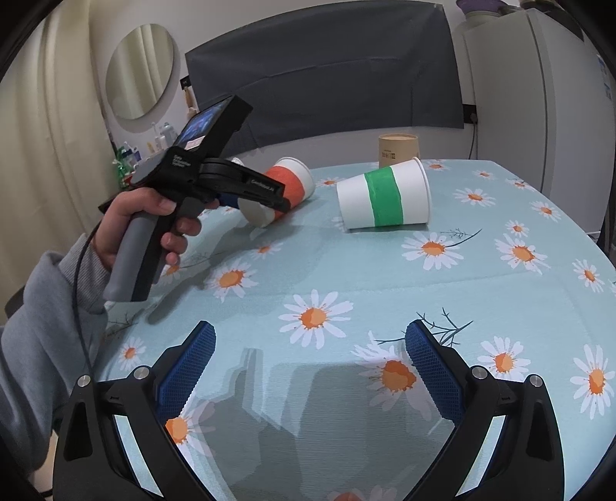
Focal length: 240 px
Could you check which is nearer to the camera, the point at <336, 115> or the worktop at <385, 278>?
the worktop at <385, 278>

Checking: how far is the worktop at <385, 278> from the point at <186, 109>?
about 47.1 in

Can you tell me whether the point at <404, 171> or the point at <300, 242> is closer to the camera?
the point at <404, 171>

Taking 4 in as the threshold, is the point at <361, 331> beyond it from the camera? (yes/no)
yes

